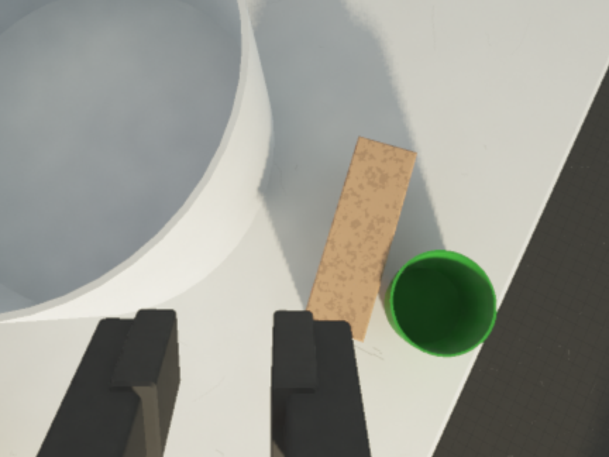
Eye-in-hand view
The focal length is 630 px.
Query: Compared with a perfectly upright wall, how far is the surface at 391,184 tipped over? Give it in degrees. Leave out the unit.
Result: 90
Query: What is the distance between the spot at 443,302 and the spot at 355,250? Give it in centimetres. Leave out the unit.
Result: 7.1
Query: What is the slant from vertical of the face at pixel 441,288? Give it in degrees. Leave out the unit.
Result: 90
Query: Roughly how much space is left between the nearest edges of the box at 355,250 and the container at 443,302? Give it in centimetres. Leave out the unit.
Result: 0.4
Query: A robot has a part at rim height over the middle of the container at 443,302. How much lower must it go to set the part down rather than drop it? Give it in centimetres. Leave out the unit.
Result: 5.8
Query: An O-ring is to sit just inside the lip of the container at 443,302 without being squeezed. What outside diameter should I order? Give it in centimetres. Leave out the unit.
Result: 3.9
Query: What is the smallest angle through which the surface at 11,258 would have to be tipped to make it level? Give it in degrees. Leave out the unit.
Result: 0
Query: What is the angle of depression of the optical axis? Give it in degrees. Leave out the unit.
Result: 82
